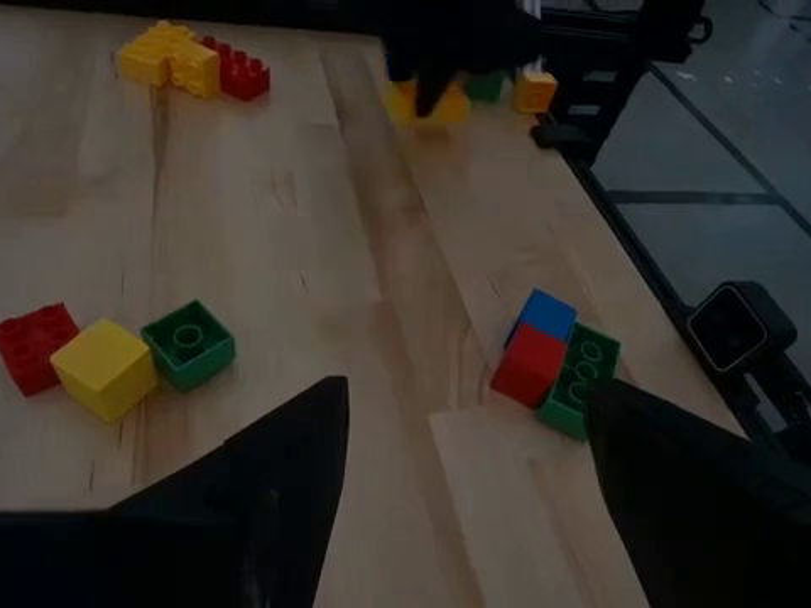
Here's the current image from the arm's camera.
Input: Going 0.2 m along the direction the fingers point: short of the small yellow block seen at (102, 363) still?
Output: No
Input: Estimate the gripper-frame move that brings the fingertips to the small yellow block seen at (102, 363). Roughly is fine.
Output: Left 0.15 m / down 0.05 m / forward 0.12 m
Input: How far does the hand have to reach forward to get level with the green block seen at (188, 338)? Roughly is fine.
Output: 0.16 m
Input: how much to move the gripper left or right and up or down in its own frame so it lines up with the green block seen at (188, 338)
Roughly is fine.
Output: Left 0.13 m / down 0.05 m
